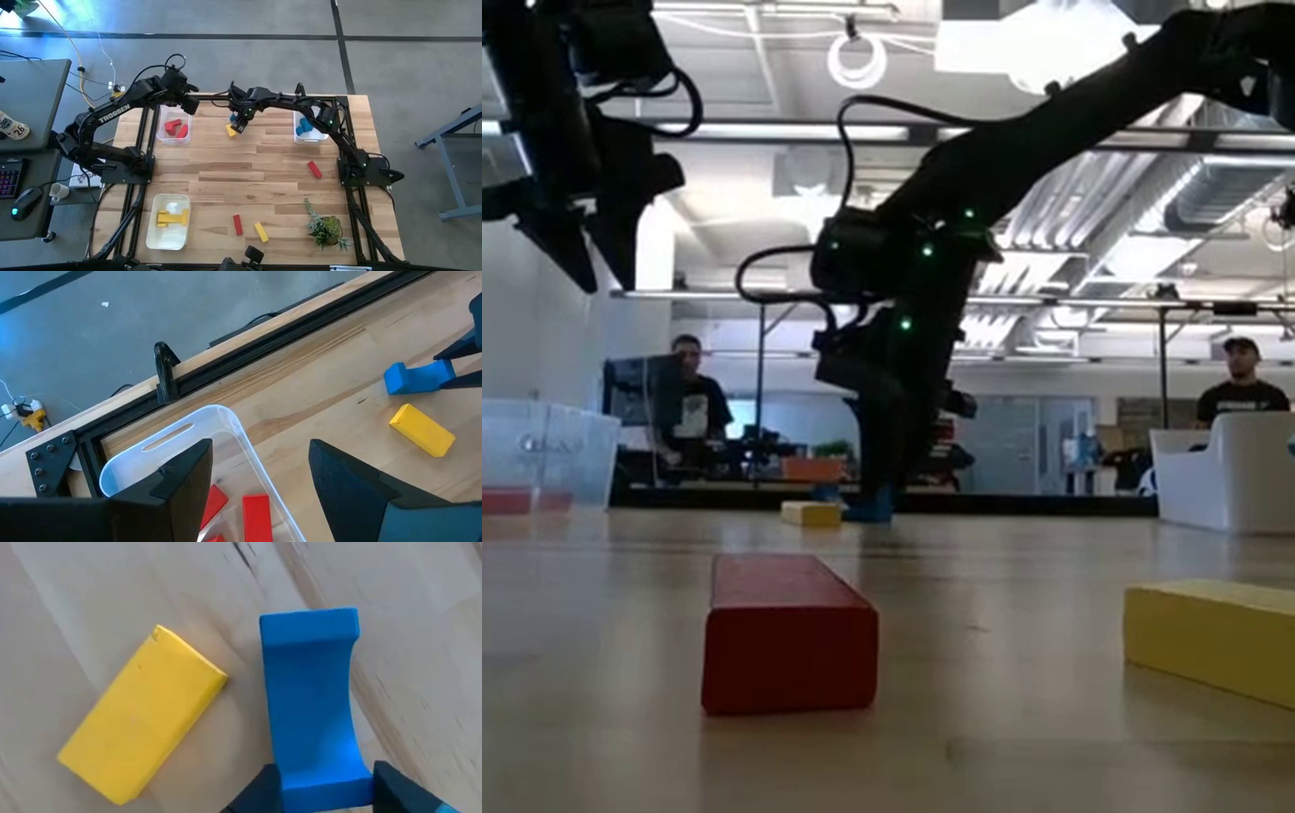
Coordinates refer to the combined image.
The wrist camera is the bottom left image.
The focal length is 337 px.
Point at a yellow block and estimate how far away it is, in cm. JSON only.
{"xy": [141, 726], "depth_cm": 11.7}
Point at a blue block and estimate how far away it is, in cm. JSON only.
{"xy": [311, 710], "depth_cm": 10.6}
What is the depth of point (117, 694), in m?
0.12
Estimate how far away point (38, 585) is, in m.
0.13
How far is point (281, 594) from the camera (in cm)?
12.8
